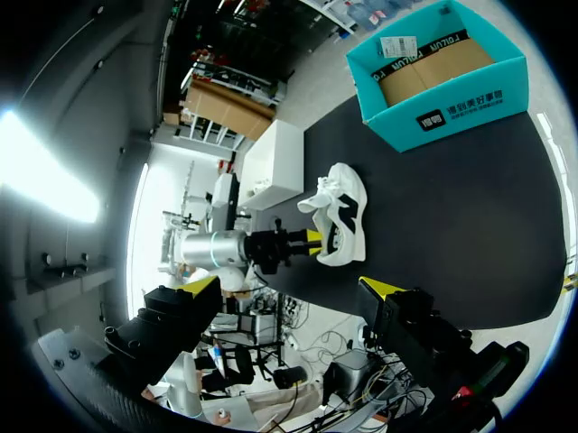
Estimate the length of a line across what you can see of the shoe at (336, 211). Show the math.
True size ≈ 23.5 cm
Endpoints: (323, 177), (355, 261)
Size in the image = sqrt((355 - 323)^2 + (261 - 177)^2) = 90 px
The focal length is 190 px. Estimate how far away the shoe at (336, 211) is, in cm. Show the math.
Distance = focal length * true size / size in the image = 190 * 23.5 / 90 = 49.6 cm
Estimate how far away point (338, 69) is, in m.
1.91
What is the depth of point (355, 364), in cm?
81.3
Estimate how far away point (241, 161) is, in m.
4.52
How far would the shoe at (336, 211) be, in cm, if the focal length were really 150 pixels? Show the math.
Distance = focal length * true size / size in the image = 150 * 23.5 / 90 = 39.2 cm
